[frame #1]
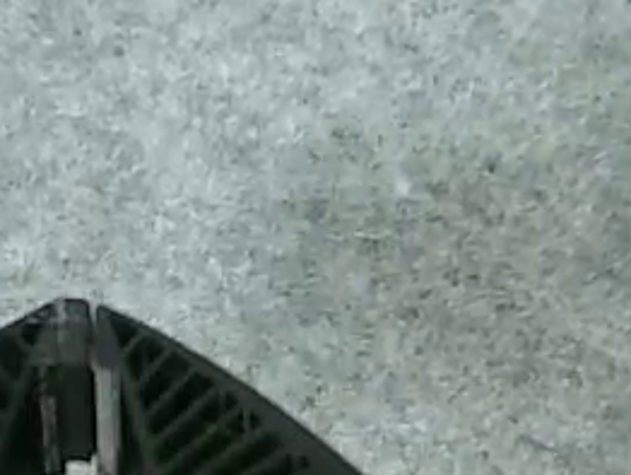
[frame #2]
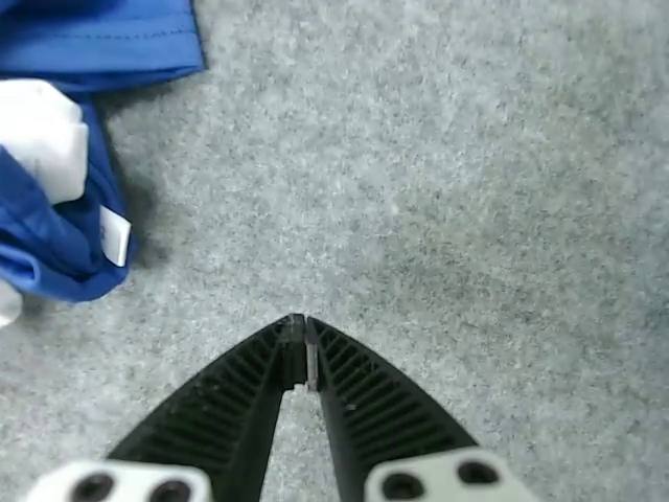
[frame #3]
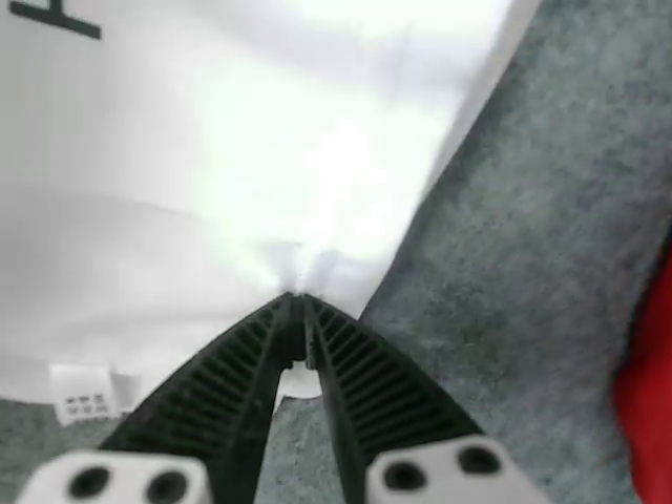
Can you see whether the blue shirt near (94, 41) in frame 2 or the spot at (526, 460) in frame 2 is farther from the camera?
That would be the spot at (526, 460) in frame 2.

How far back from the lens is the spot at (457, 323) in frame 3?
12.5 cm.

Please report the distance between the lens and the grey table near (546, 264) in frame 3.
Roughly 11.9 cm from the viewpoint.

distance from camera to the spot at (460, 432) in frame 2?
That's 8.6 cm.

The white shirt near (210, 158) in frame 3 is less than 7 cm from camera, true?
No

